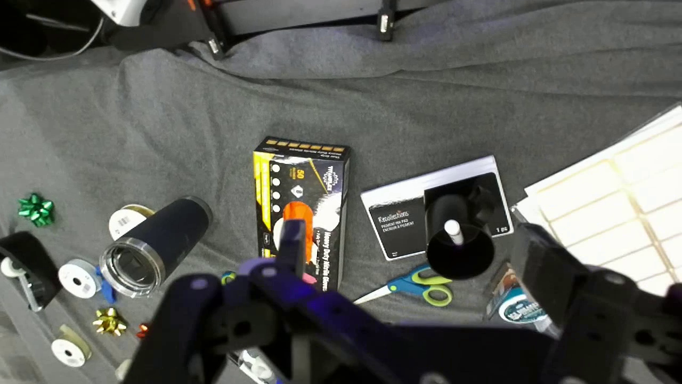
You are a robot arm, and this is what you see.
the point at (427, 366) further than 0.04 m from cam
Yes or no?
Yes.
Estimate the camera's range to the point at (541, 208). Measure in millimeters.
About 569 mm.
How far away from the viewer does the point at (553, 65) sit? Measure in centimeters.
About 49.3 cm.
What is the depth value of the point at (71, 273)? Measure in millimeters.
About 830 mm.
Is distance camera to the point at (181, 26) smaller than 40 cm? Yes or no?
No.
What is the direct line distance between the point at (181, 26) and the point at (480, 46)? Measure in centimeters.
About 41.3 cm.
